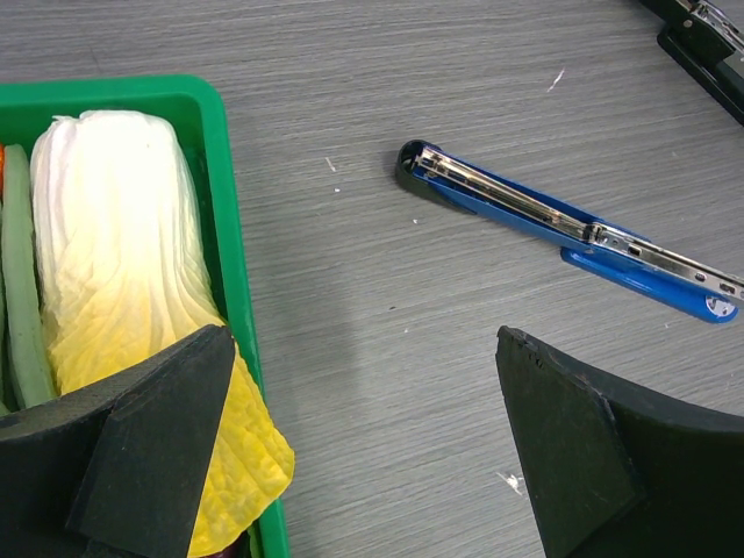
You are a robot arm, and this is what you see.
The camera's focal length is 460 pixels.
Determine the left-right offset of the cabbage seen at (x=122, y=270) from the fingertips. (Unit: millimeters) Should be 103 millimeters to the left.
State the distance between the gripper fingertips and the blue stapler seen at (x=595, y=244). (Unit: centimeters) Roughly 22.3 centimeters.
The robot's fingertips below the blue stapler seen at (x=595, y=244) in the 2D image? Yes.
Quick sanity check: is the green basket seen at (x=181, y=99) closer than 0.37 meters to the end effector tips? Yes.
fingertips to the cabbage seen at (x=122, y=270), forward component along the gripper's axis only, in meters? Estimated 0.047 meters.
